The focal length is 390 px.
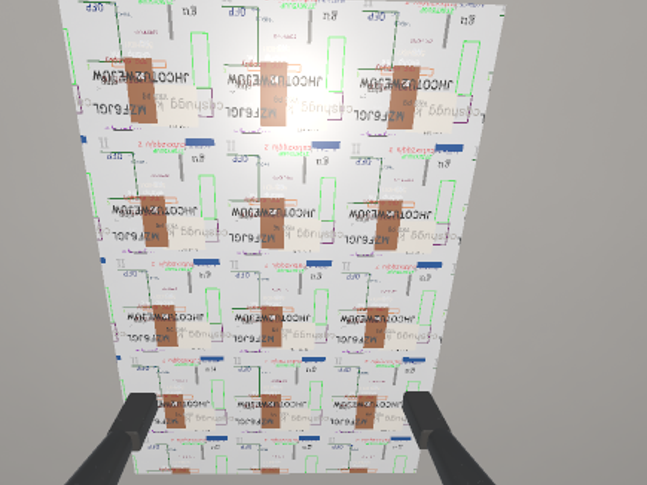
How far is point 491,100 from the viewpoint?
22.0 centimetres

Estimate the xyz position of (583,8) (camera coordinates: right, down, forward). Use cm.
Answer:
(12.2, -11.0, 21.4)

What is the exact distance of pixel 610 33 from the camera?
218 mm

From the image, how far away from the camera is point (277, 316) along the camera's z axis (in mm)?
239

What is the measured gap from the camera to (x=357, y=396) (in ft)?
0.859

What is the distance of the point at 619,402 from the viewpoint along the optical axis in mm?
287

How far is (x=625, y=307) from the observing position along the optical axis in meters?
0.265

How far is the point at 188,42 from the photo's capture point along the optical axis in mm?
194

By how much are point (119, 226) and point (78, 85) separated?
0.237 ft

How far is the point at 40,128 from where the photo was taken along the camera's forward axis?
19.5 cm

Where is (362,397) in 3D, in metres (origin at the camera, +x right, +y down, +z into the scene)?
(0.025, 0.108, 0.263)

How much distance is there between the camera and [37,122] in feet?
0.638

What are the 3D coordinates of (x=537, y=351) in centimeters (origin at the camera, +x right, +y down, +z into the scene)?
(14.0, 7.4, 26.7)
